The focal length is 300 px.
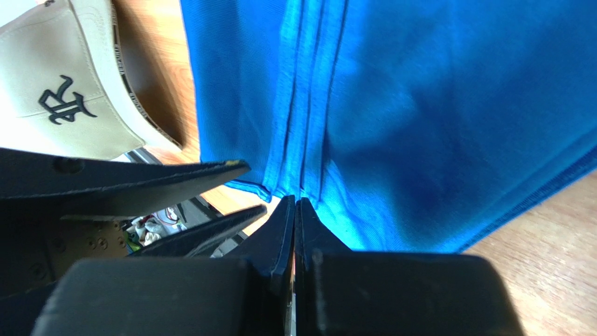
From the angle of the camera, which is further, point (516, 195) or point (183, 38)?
point (183, 38)

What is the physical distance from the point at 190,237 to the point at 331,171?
0.070 m

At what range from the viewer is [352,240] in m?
0.157

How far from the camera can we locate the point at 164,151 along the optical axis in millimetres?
393

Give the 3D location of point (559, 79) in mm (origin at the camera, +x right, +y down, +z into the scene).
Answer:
(62, -20, 69)

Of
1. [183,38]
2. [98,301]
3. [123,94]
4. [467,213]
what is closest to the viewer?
[98,301]

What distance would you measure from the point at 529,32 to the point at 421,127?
1.51 inches

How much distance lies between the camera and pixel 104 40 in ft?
0.795

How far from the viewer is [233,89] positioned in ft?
0.499

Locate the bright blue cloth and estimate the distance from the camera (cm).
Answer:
(434, 126), 9.7 cm

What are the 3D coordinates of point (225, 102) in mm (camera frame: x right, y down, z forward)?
(-37, -34, 159)

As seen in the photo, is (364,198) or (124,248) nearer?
(364,198)

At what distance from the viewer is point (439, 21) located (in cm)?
8.0

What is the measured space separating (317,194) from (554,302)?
9.9cm

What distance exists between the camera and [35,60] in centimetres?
28.6

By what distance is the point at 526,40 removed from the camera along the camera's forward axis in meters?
0.070

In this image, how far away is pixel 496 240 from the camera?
0.342 feet

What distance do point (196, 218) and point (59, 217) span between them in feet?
1.140
